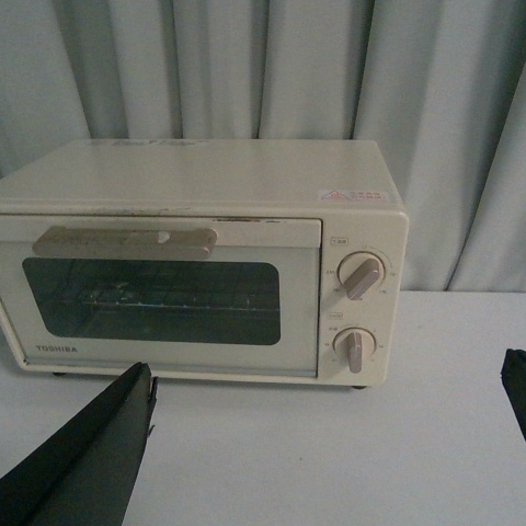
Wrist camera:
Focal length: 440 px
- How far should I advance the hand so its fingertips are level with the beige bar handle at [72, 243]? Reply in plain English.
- Close to 20.8 cm.
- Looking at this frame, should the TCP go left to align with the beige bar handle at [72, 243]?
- yep
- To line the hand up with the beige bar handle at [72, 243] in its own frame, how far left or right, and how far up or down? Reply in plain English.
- It's 15.7 cm to the left and 7.4 cm down.
